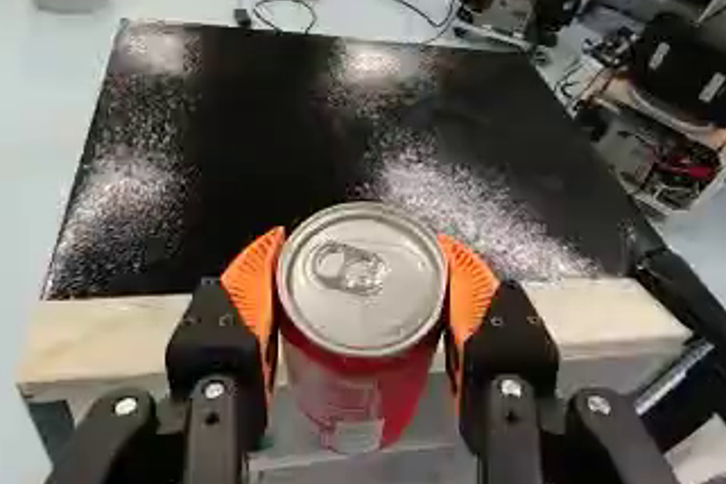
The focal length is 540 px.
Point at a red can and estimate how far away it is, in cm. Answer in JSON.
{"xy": [358, 270], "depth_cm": 16.1}
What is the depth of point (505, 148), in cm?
51.4
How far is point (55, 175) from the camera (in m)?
1.406
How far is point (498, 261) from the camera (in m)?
0.405
